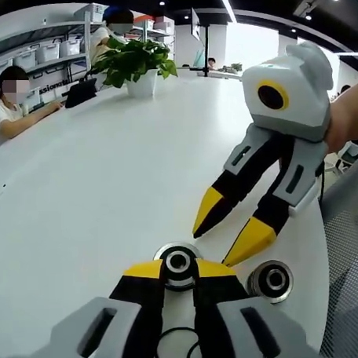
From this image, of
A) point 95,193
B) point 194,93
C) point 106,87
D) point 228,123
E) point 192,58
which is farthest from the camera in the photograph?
point 192,58

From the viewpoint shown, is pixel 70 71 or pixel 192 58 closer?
pixel 70 71

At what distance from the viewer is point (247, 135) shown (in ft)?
0.519

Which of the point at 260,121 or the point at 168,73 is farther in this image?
the point at 168,73

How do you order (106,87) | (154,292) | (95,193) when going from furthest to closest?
(106,87)
(95,193)
(154,292)

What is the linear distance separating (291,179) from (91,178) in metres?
0.259

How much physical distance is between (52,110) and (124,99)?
1.637 ft

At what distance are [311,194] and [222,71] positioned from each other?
417.4 centimetres

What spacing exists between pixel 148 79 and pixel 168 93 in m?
0.122

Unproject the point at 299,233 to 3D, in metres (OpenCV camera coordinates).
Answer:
(0.146, 0.064, 0.155)

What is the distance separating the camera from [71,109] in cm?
66.5

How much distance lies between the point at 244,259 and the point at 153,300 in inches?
3.02

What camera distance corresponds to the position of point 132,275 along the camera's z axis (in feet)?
0.258

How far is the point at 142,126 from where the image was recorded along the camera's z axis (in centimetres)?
38.3

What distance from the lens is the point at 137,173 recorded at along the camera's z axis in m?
0.244

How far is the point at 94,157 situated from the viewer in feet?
0.922

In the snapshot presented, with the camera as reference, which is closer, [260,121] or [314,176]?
[314,176]

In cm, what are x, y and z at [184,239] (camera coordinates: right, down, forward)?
(0.5, 6.0, 16.0)

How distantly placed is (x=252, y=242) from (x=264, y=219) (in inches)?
0.75

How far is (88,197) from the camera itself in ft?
0.669

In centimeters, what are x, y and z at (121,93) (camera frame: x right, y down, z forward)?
(-33.3, -49.2, 82.2)

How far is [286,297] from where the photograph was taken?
0.290 ft

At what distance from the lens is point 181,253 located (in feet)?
0.408
